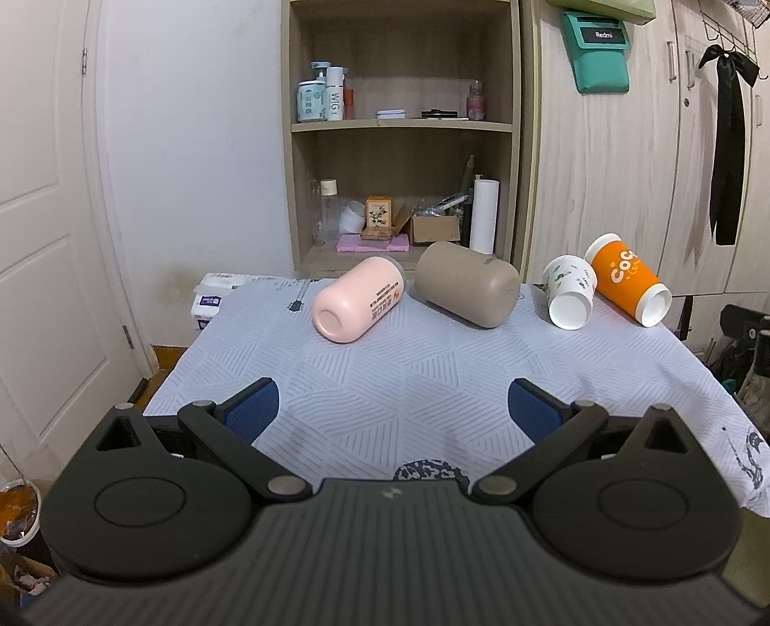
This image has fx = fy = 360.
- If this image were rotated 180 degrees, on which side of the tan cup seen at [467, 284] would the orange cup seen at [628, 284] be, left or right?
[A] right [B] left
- [B]
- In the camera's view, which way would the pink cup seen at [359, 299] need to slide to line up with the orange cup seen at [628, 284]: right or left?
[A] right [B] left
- [A]
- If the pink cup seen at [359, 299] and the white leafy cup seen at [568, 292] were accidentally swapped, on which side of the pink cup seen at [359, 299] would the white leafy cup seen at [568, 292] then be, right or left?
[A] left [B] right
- [A]
